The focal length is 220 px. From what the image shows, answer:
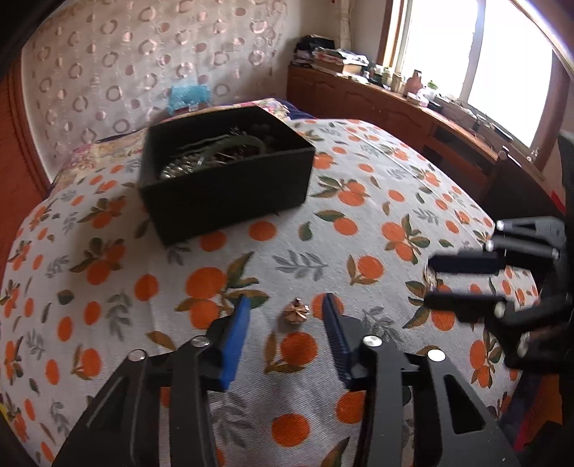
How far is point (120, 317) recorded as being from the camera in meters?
0.112

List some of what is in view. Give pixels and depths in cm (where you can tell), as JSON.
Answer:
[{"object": "window", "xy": [477, 61]}, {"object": "cluttered wooden sideboard", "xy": [377, 97], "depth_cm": 111.6}]

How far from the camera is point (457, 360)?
0.364ft

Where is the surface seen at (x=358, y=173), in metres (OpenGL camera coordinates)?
(0.085, 0.085, -0.244)

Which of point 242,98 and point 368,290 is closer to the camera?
point 368,290

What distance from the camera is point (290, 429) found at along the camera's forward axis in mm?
87

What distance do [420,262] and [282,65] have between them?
224.5 cm

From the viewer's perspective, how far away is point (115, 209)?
0.173 m

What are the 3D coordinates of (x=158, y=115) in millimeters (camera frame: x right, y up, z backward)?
(-1092, 1102, -1416)

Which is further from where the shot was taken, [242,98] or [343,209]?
[242,98]

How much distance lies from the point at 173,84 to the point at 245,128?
6.056 ft

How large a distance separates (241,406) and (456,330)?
16.4 cm

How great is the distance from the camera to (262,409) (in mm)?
93

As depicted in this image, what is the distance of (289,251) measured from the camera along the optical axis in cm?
16.2

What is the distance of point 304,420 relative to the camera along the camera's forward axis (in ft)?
0.296

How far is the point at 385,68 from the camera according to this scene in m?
1.217

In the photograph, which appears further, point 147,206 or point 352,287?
point 352,287

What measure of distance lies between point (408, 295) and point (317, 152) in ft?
0.667
